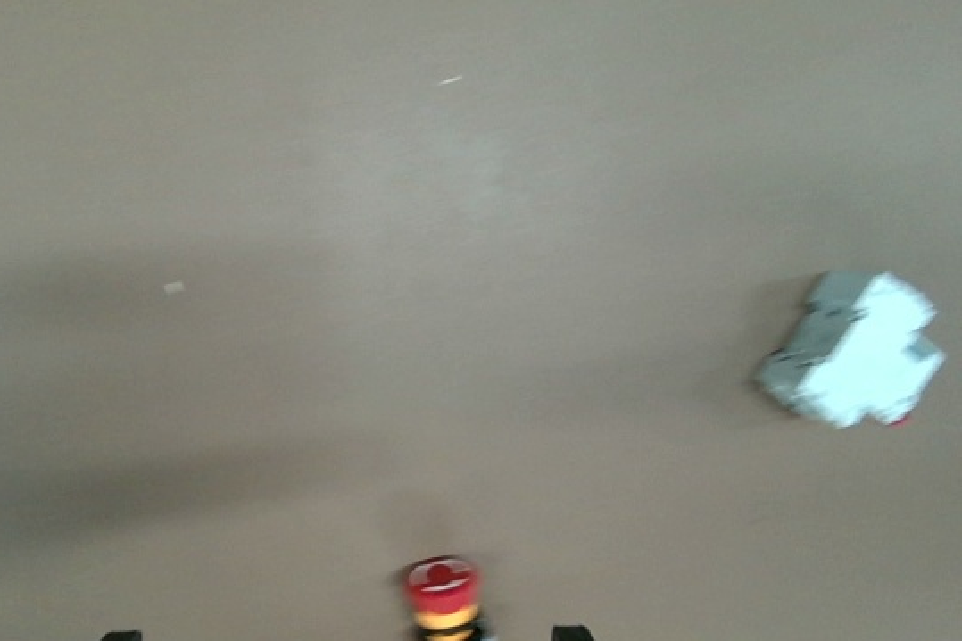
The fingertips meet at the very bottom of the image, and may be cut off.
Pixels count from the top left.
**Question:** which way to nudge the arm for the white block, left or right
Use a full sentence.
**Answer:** With respect to the fingers, the white block is located on the right.

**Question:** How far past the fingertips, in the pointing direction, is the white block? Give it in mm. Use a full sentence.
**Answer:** The remaining forward travel before the fingers are even with the white block is 209 mm.

